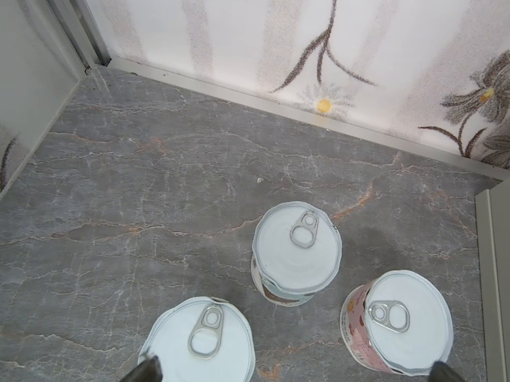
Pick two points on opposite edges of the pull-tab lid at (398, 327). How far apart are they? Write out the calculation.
Real size ≈ 7.1 cm
Opposite edges: (373, 346), (443, 297)
Apparent size = √((443 − 373)² + (346 − 297)²) = 85 px
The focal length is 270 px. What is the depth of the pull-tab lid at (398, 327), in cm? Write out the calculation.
Depth = focal length × real size / apparent size = 270 × 7.1 / 85 = 22.6 cm
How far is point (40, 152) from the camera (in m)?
0.277
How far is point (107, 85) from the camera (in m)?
0.323
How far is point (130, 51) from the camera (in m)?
0.358
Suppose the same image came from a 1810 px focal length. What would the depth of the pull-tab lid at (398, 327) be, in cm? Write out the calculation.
Depth = focal length × real size / apparent size = 1810 × 7.1 / 85 = 151.2 cm
